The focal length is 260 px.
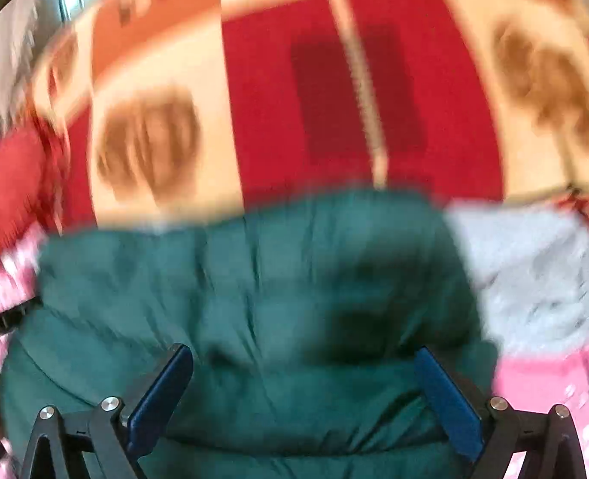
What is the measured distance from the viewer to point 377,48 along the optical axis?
19.6 cm

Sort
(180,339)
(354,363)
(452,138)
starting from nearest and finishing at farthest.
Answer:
(354,363), (180,339), (452,138)

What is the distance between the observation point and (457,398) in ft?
0.215

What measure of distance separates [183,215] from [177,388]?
0.713 feet

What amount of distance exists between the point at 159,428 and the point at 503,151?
1.049 feet

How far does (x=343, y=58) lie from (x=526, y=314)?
279 millimetres

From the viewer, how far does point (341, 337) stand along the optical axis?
6.04 inches

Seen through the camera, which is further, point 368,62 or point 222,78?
point 222,78

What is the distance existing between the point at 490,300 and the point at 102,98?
0.501 m

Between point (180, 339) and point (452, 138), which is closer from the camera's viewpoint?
point (180, 339)

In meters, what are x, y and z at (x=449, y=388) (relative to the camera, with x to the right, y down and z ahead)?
(0.056, 0.052, 0.072)

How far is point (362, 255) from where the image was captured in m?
0.172

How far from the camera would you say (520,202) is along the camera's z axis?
19.2 cm

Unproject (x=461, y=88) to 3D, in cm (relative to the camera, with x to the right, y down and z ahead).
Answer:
(15.5, -15.0, 18.5)

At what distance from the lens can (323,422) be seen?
12.3 cm

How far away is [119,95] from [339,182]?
12.04 inches

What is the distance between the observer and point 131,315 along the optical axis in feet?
0.628

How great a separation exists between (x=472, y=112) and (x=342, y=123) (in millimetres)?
128

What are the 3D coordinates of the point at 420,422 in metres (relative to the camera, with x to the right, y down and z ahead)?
(0.072, 0.101, 0.111)

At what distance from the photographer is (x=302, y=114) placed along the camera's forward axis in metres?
0.229

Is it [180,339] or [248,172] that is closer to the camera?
[180,339]

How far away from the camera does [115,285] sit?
8.30 inches

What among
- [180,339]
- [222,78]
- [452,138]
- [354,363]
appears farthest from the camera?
[222,78]
